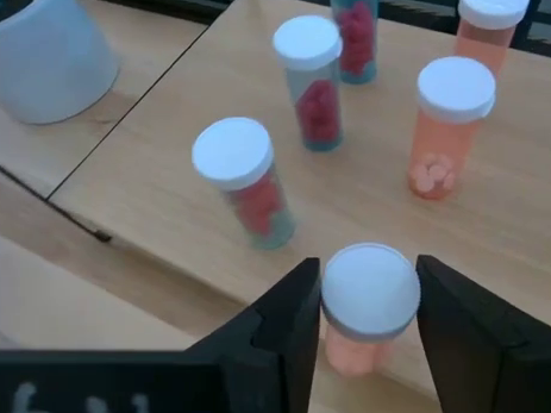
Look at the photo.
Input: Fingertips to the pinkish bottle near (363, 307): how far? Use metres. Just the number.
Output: 0.026
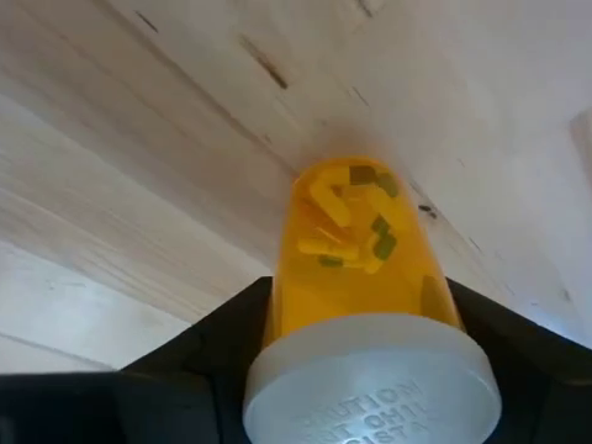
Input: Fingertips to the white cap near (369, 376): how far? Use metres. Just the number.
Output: 0.048
